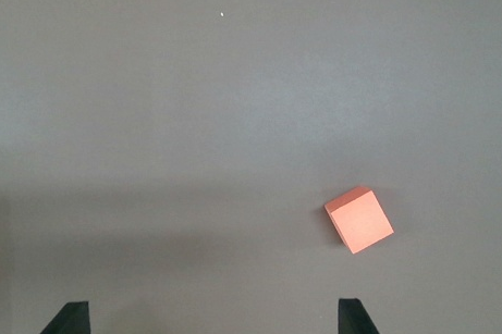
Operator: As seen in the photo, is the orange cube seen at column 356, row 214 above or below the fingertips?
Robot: In the photo, the orange cube seen at column 356, row 214 is above the fingertips.
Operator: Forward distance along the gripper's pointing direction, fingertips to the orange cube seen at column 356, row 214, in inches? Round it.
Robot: 15 in more.
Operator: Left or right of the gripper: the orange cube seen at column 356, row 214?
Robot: For the orange cube seen at column 356, row 214, it's right.
